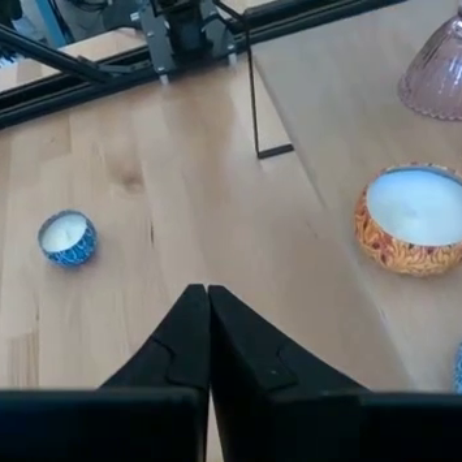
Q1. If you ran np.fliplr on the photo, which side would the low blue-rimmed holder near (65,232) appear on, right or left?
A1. Right

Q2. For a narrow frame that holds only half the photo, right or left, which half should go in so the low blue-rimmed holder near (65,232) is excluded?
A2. Right

